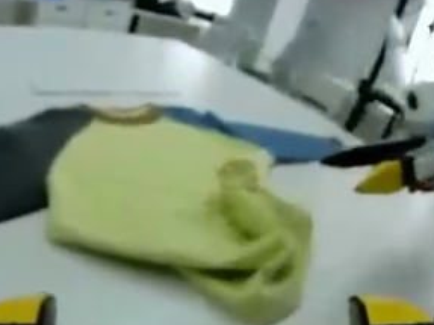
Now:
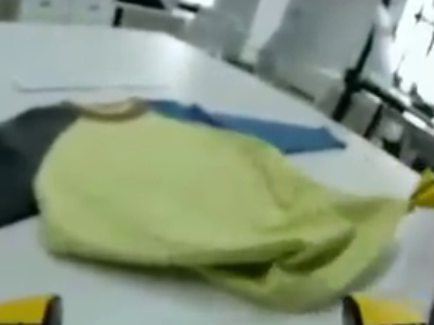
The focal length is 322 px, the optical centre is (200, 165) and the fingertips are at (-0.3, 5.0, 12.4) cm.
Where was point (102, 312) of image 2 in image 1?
[104, 306]
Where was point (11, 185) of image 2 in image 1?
[23, 180]
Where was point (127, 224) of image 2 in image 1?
[135, 222]
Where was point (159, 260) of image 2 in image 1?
[164, 259]
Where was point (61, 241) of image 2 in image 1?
[69, 235]
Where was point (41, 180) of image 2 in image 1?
[53, 177]
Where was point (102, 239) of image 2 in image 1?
[109, 235]
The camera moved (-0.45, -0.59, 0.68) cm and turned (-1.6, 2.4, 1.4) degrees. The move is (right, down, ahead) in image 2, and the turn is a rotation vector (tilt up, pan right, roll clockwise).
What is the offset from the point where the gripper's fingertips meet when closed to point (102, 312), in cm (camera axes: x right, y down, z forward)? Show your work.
In image 1: (104, 306)
Lens distortion: too large to triangulate
Depth by eye: about 18.4 cm
Right of the camera: about -6.3 cm
Down from the camera: about 9.4 cm
Offset = (right, down, depth) - fingertips = (-6.3, 9.4, 18.4) - (-0.3, 5.0, 12.4) = (-6.0, 4.4, 6.0) cm
If I closed now, would that point be between the fingertips? no
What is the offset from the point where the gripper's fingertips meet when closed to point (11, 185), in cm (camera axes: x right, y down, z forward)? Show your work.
In image 1: (23, 180)
Lens distortion: too large to triangulate
Depth by eye: about 25.1 cm
Right of the camera: about -16.8 cm
Down from the camera: about 1.8 cm
Offset = (right, down, depth) - fingertips = (-16.8, 1.8, 25.1) - (-0.3, 5.0, 12.4) = (-16.5, -3.2, 12.7) cm
If I closed now, would that point be between the fingertips? no
